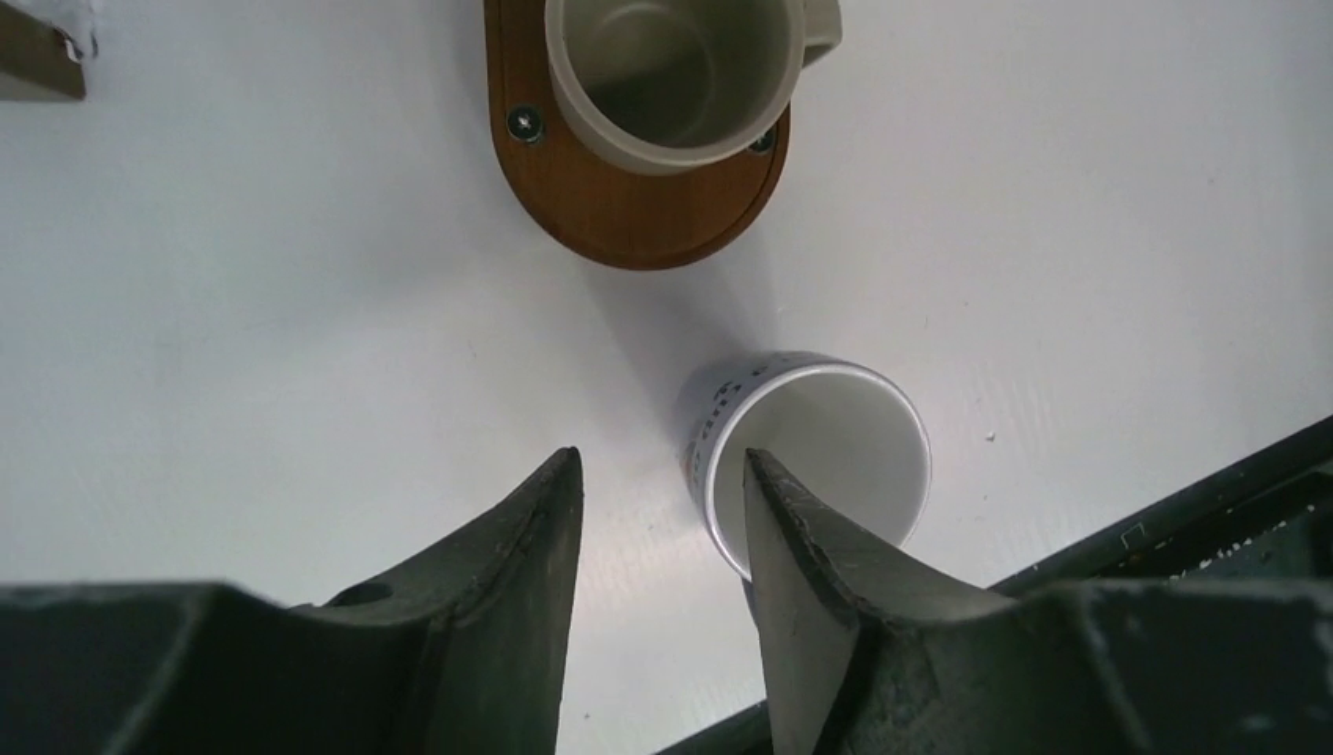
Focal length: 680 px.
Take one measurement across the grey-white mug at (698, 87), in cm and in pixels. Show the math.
Real span ≈ 6.3 cm
Endpoints: (554, 87), (794, 87)
Apparent span = 794 - 554 = 240 px
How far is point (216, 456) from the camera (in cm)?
23.7
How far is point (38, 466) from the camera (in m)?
0.23
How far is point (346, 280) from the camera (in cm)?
23.6
